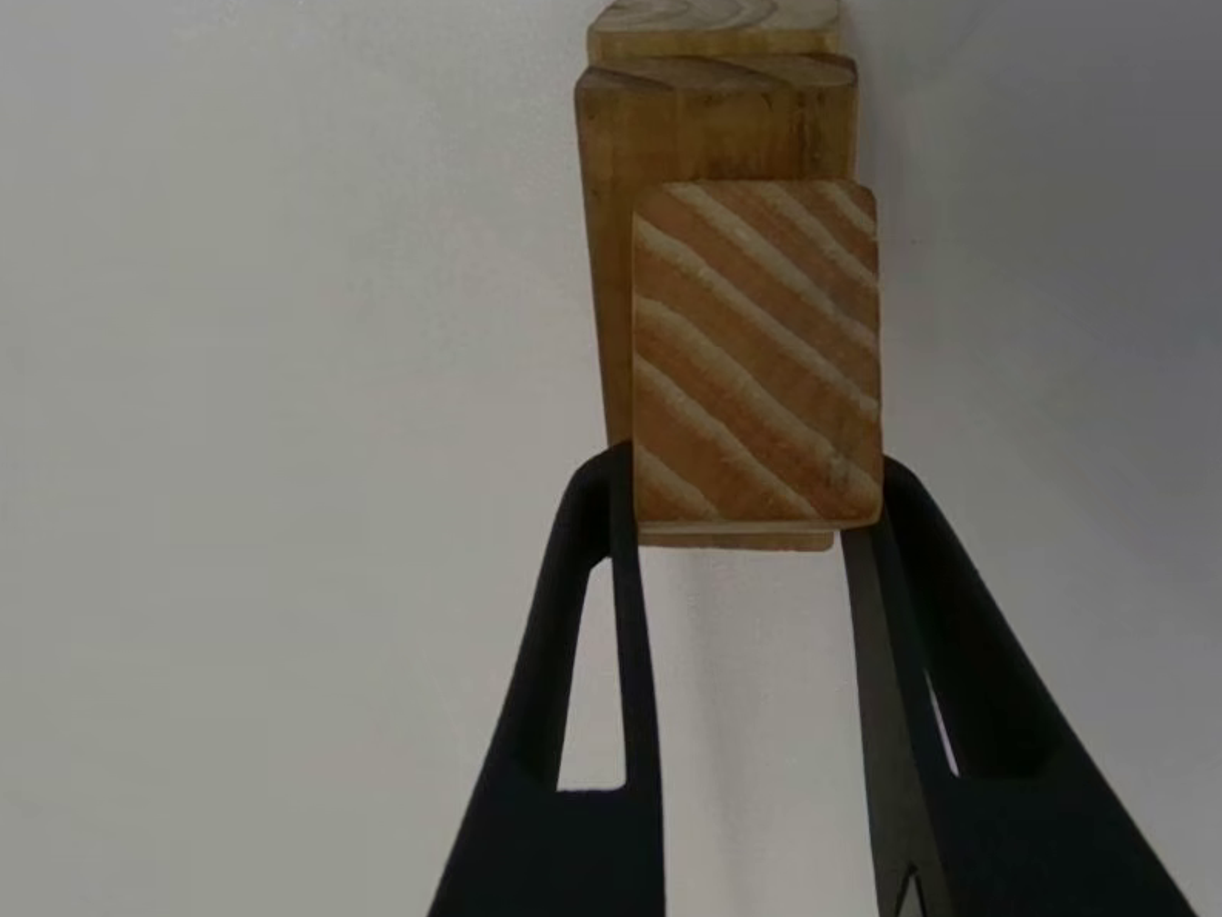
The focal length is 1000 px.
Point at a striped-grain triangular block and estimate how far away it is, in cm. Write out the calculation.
Position in the image: (754, 353)
Endpoints: (631, 365), (879, 365)
Span in pixels = 879 − 631 = 248 px
True span ≈ 2.3 cm
Depth = focal length × true span / span in pixels = 1000 × 2.3 / 248 = 9.3 cm
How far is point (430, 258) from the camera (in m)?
0.161
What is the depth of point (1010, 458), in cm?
16.7
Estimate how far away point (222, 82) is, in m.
0.149
